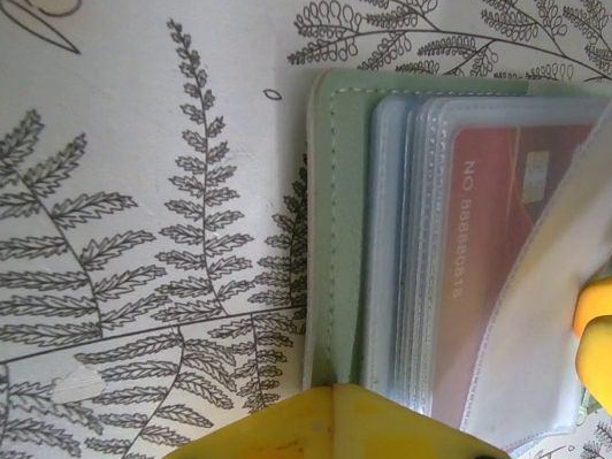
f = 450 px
<question>Find the real distance, not the image one, between the red credit card at (495,234) and the point at (75,428). (Unit: mm)</question>
<answer>About 87 mm.</answer>
<question>I'd like the distance from the camera to the red credit card at (495,234). (Unit: mm)</question>
<answer>About 95 mm.</answer>
<question>Between the point at (206,117) and the point at (216,71), what's the distance? (Unit: mm)</question>
<answer>About 7 mm.</answer>
